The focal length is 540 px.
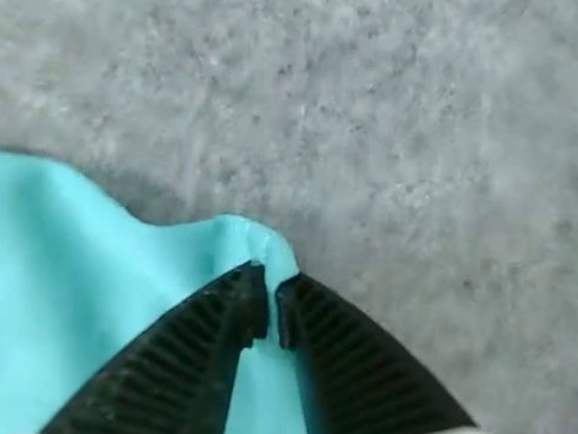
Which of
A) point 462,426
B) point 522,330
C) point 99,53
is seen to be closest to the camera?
point 462,426

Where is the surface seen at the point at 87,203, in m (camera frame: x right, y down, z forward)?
(-0.046, -0.003, 0.126)

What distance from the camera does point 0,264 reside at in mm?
128

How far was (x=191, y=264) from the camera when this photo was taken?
13.1 cm

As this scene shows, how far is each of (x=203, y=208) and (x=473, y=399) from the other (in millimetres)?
90

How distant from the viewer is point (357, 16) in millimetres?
116

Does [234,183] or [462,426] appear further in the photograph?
[234,183]

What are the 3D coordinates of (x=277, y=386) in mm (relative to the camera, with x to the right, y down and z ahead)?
(-3, 42, 135)

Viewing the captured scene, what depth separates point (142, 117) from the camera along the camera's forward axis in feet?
0.396

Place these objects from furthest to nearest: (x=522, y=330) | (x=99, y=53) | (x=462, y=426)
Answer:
(x=522, y=330) > (x=99, y=53) > (x=462, y=426)

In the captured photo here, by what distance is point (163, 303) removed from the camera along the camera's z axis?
133 mm

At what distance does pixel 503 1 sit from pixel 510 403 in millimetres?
104

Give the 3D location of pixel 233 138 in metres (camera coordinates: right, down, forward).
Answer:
(-0.013, -0.018, 0.123)

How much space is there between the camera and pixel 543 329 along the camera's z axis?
0.143 m

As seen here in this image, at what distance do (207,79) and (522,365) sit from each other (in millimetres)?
110

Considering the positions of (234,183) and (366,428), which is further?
(234,183)

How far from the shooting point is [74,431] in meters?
0.084

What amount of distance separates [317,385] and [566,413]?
0.315 ft

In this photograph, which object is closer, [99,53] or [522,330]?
[99,53]

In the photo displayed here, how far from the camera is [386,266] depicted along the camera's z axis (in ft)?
0.442

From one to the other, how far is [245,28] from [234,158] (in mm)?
28

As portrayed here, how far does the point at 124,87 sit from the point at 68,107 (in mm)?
13

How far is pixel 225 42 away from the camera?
0.383 feet
